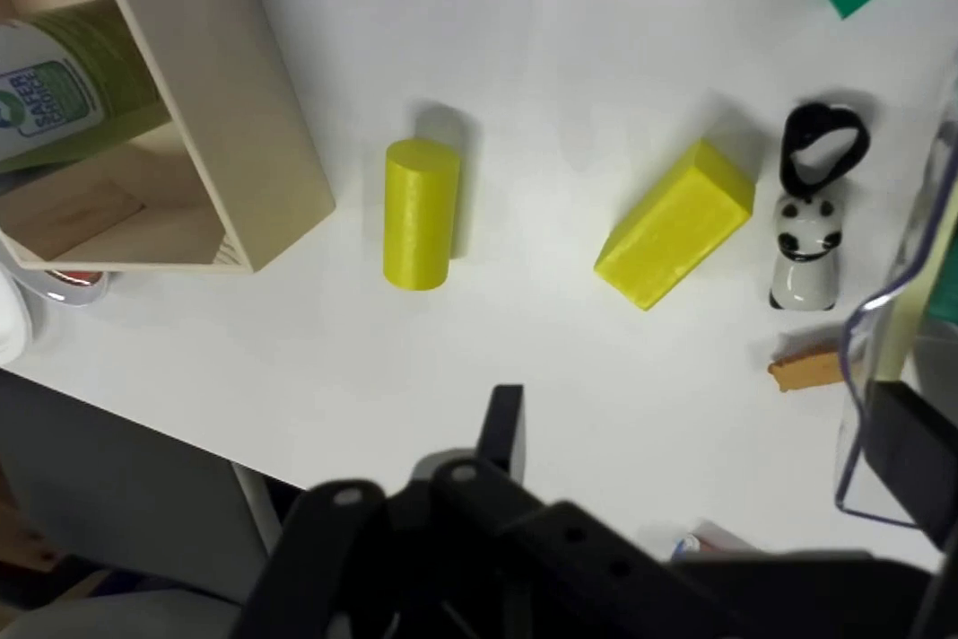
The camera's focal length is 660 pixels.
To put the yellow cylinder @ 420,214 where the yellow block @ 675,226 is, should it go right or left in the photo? Right.
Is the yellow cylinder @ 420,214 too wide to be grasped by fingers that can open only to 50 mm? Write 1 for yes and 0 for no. 0
